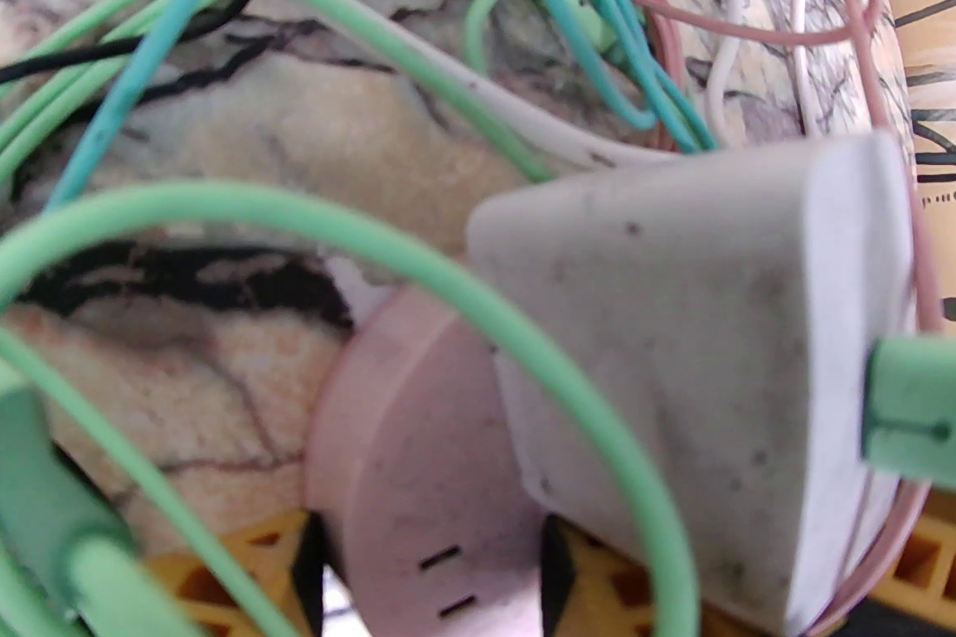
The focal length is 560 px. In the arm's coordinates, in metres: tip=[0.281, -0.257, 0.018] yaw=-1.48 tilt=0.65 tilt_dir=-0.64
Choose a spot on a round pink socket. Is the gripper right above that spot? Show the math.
Round pink socket: at (417, 451)
Spot straight below the gripper: (406, 519)
Error right in the image ≈ -0.002 m
Error up in the image ≈ 0.015 m
Image right, in the arm's axes = (cos(yaw), sin(yaw)) = (cos(-1.48), sin(-1.48)) = (0.091, -0.996)
Image up, in the arm's axes = (-sin(yaw), cos(yaw)) = (0.996, 0.091)
Move = error right × image right + error up × image up = -0.002 × (0.091, -0.996) + 0.015 × (0.996, 0.091) = (0.015, 0.003) m
New position = tip + move = (0.281, -0.257) + (0.015, 0.003) = (0.296, -0.254) m
Length of the move = √(0.015² + 0.003²) = 0.015 m
Lined up (within 0.02 m)? 0.015 < 0.02, so yes
